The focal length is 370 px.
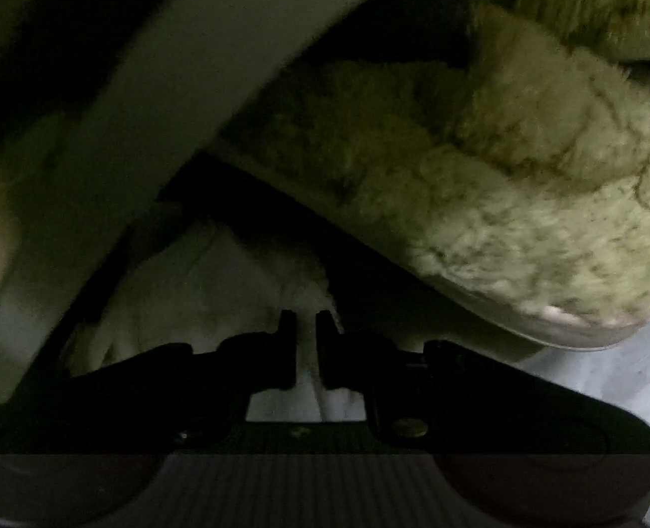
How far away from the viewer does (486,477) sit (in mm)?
48

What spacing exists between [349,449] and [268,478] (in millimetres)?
14

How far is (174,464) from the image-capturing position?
0.165 ft

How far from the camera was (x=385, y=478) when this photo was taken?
50mm

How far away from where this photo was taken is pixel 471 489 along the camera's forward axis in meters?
0.047

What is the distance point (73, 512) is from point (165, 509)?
0.049 feet

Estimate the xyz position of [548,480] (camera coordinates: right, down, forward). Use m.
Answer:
(0.036, 0.035, 0.044)

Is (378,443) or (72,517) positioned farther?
(378,443)

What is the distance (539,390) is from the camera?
6.4 centimetres

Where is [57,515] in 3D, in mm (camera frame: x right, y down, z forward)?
(-38, 38, 35)

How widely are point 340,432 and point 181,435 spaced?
0.091 feet

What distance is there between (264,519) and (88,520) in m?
0.026

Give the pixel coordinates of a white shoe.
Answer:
[215, 302]

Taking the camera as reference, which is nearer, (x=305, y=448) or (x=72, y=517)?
(x=72, y=517)

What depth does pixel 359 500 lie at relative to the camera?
0.151 ft

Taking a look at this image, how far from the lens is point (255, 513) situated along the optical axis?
0.043 m

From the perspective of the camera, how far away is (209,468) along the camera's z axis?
0.166 ft

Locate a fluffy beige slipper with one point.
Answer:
(521, 202)
